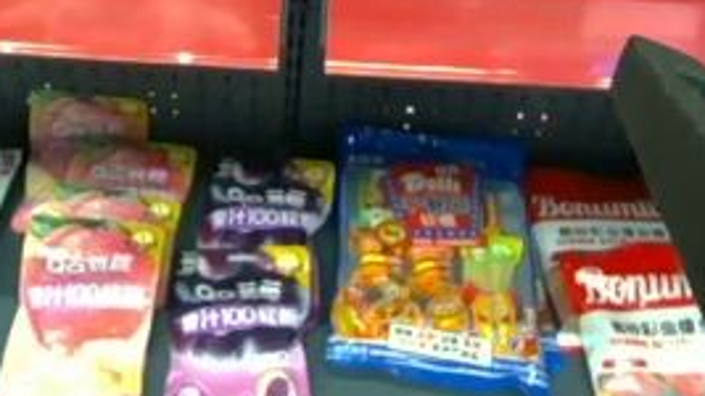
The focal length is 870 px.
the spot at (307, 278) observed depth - 70.0 cm
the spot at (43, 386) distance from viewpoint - 62.2 cm
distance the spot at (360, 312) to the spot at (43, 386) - 24.1 cm
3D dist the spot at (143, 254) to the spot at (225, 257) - 7.0 cm
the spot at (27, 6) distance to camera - 32.4 cm
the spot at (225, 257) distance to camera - 70.8 cm
